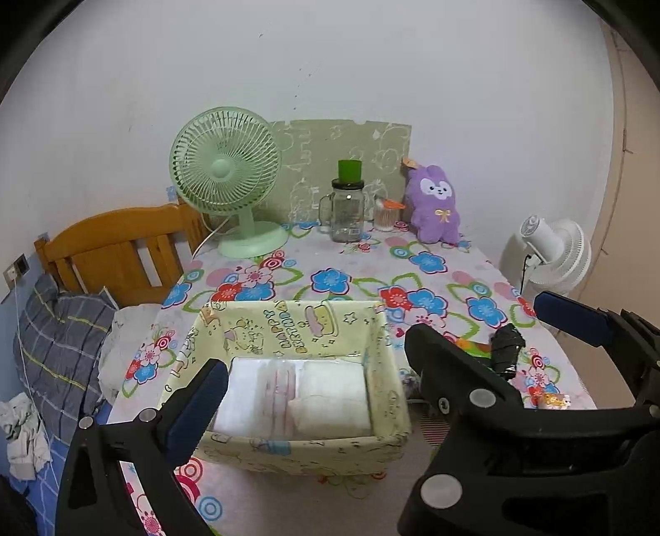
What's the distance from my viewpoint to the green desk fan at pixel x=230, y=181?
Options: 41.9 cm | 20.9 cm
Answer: 41.9 cm
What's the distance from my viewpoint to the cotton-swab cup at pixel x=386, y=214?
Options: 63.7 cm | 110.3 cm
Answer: 63.7 cm
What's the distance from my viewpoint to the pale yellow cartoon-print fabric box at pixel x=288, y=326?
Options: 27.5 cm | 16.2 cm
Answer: 27.5 cm
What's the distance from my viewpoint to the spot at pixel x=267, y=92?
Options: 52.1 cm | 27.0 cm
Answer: 52.1 cm
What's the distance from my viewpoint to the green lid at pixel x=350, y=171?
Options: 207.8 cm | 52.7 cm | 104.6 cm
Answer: 52.7 cm
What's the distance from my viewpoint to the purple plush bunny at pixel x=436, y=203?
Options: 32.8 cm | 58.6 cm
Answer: 58.6 cm
